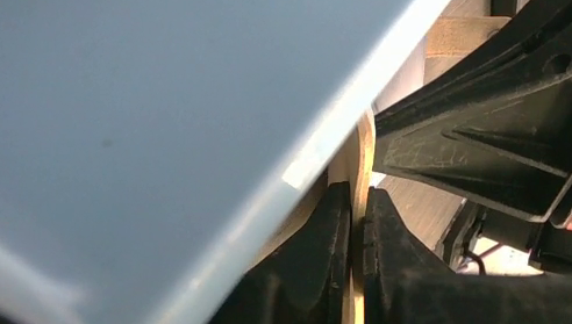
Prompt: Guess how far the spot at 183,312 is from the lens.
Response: 3.4 cm

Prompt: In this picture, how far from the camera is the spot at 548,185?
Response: 17.7 cm

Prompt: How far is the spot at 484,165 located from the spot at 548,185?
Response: 2.6 cm

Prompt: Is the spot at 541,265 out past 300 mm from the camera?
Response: yes

